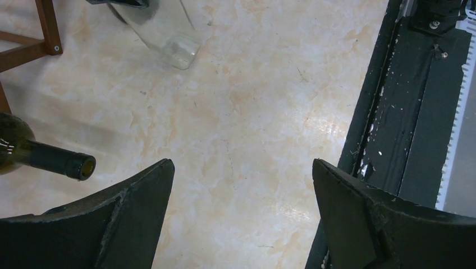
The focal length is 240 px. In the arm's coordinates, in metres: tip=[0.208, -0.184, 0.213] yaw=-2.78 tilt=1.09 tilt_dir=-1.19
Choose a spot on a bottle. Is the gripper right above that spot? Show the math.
Bottle: pixel (22, 151)
Where the gripper would land: (248, 179)
Offset right in the image ≈ -0.244 m
Offset up in the image ≈ 0.024 m
Image right, in the arm's axes = (cos(yaw), sin(yaw)) = (cos(-2.78), sin(-2.78)) = (-0.935, -0.354)
Image up, in the arm's axes = (-sin(yaw), cos(yaw)) = (0.354, -0.935)
Move = offset right · image right + offset up · image up = -0.244 · (-0.935, -0.354) + 0.024 · (0.354, -0.935) = (0.237, 0.064) m
Goal = tip + move = (0.208, -0.184) + (0.237, 0.064) = (0.445, -0.120) m
Length of the move = √(0.237² + 0.064²) = 0.245 m
Lined up (within 0.02 m)? 0.245 ≥ 0.02, so no
